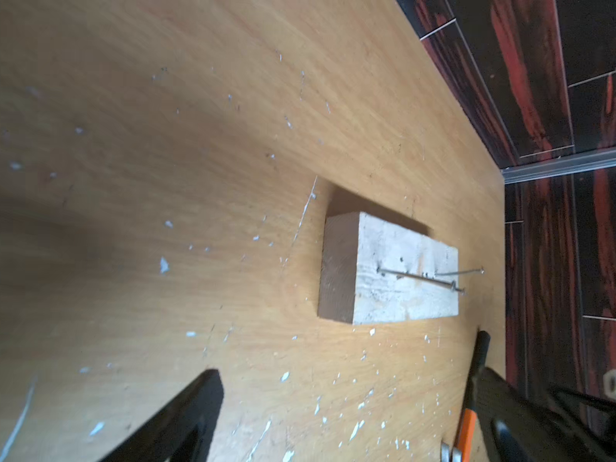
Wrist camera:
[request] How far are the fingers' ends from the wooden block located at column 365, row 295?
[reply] about 10.1 cm
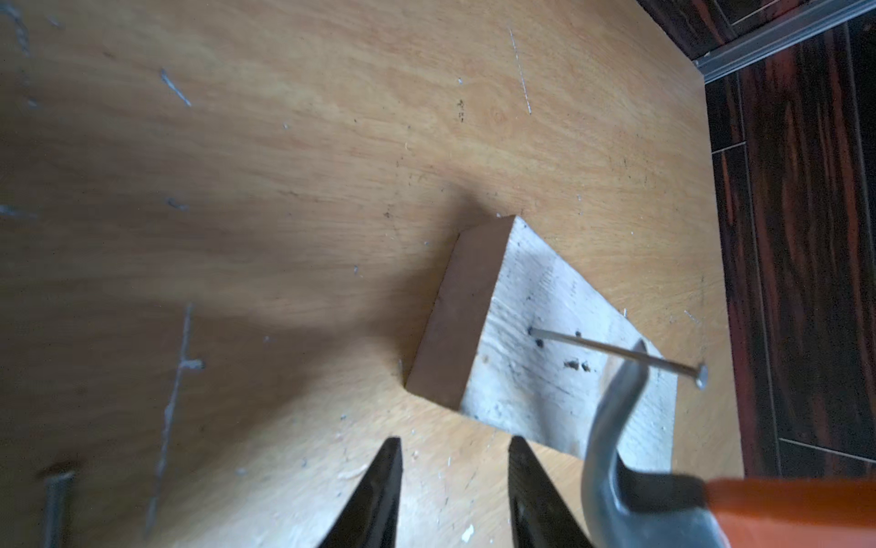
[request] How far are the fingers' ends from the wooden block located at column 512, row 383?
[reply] about 3.8 cm
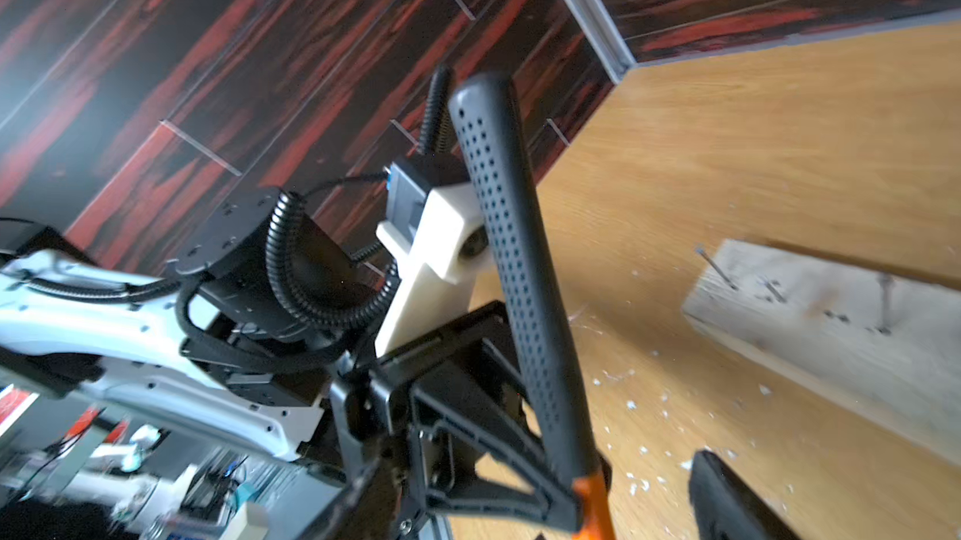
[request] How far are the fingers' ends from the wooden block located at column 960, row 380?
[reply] about 25.5 cm
